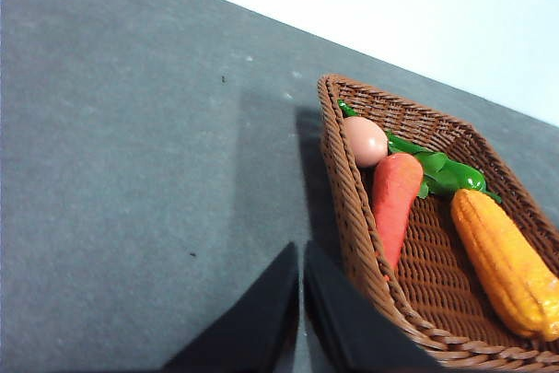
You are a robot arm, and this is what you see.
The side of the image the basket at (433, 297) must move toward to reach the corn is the right.
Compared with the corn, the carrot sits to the left in the photo.
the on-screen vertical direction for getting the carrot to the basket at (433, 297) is down
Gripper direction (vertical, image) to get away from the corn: up.
